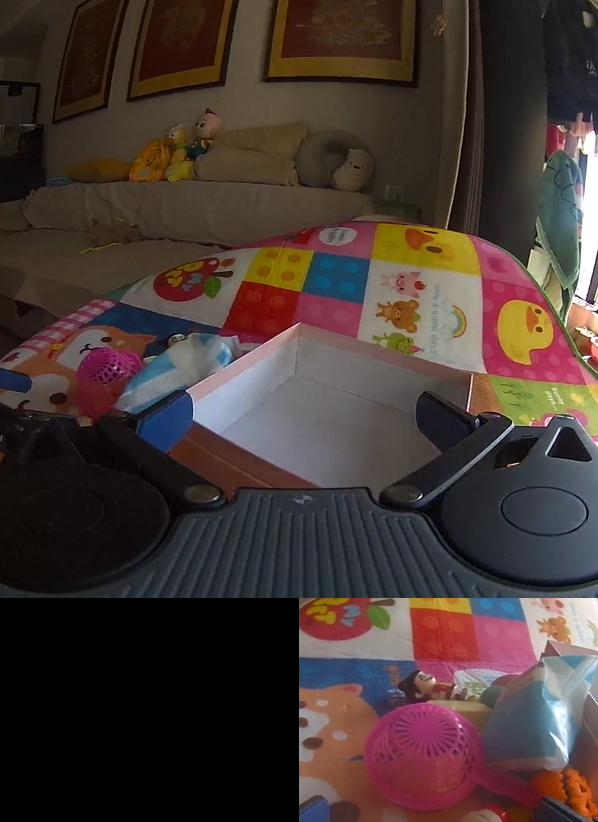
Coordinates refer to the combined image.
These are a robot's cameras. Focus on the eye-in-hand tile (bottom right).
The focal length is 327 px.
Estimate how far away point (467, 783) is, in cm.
20.0
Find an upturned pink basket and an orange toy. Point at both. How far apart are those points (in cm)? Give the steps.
Upturned pink basket: pixel (421, 756), depth ≈ 19.1 cm
Orange toy: pixel (565, 787), depth ≈ 18.3 cm
Offset in the image plane ≈ 8.9 cm
Depth offset = 19.1 − 18.3 = 0.8 cm
Total distance = √(offset in the image plane² + depth offset²) = √(8.9² + 0.8²) = 8.9 cm
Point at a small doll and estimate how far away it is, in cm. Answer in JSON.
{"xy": [425, 689], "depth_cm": 30.6}
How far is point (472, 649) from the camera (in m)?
0.45
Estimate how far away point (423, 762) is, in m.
0.19
